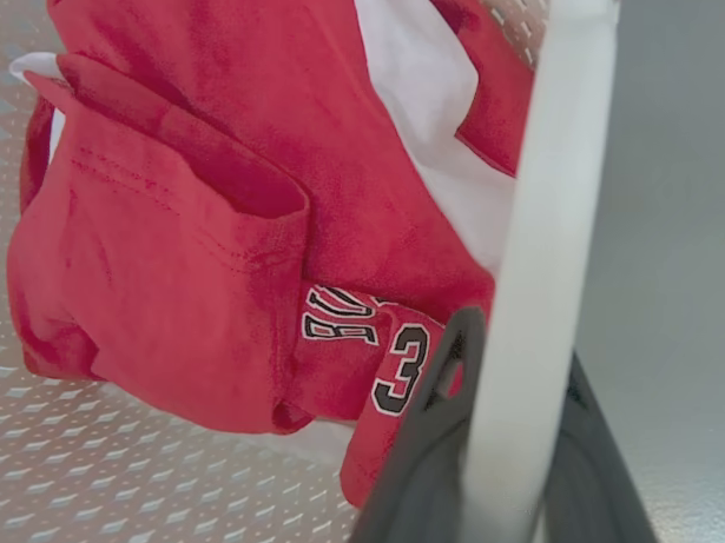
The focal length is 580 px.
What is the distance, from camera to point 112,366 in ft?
0.702

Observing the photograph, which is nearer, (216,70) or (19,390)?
(216,70)

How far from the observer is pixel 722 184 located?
0.627 ft

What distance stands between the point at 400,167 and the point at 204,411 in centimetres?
10.2

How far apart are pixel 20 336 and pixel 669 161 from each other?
259mm

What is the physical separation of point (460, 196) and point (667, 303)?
109mm

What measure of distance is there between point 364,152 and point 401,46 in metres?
0.031

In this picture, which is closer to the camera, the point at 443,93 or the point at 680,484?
the point at 443,93

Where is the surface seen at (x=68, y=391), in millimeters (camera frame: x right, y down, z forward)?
(-115, 47, 264)

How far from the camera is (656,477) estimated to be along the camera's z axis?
0.213m

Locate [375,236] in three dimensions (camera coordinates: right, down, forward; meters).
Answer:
(0.004, -0.010, 0.169)

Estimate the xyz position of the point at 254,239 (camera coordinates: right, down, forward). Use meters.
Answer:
(-0.029, -0.009, 0.168)

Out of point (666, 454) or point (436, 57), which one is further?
point (666, 454)

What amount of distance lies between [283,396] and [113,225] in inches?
2.87

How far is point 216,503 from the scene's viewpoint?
9.05 inches

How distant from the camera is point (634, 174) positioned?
0.205 meters

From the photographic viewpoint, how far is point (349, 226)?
171 millimetres

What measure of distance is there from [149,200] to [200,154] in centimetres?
2.0

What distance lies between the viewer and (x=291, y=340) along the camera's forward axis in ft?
0.603

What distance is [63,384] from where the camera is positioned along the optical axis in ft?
0.872

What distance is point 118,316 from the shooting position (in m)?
0.200
